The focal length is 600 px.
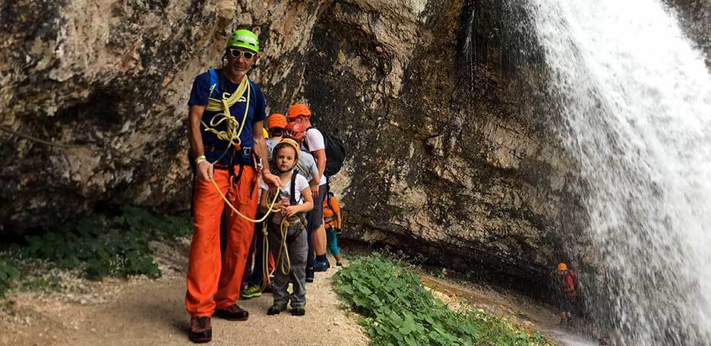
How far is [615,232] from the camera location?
11.0m

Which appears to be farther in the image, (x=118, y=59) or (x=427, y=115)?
(x=427, y=115)

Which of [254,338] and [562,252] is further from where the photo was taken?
[562,252]

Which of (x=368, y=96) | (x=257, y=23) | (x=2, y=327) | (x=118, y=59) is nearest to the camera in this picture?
(x=2, y=327)

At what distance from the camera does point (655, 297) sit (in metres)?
11.1

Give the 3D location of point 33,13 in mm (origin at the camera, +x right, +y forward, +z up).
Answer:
(-2240, 4176, 1111)

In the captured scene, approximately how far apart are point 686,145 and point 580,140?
72.8 inches

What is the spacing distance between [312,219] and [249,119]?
182 cm

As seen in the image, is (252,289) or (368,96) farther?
(368,96)

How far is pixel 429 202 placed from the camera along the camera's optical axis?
11.3 m

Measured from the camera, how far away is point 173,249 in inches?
261

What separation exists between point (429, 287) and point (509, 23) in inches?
187

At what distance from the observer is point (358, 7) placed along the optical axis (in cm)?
957

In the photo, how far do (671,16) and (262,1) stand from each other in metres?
10.4

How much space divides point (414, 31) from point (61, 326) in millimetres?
7269

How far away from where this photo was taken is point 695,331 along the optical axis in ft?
35.1

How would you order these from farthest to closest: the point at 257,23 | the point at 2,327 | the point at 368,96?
the point at 368,96
the point at 257,23
the point at 2,327

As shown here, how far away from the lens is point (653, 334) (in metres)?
11.2

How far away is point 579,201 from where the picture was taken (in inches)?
443

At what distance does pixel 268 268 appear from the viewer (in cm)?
553

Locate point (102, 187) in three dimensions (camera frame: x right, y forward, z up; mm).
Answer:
(-2516, 5988, -148)

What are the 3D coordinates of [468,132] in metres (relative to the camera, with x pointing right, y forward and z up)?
(2.07, 11.04, 0.75)

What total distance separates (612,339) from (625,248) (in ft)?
5.50
